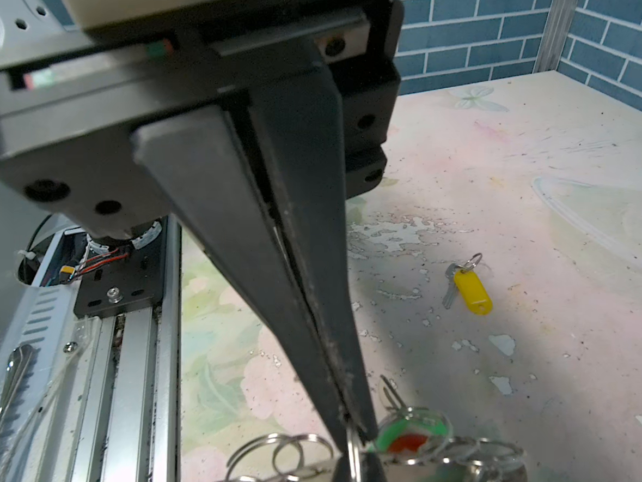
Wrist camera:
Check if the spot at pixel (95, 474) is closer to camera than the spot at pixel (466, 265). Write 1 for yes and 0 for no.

1

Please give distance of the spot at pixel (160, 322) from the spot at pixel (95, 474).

11.7 centimeters.

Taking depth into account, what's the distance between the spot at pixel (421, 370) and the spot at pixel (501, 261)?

14.5 centimeters.

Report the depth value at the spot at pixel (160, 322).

33.5 centimeters.

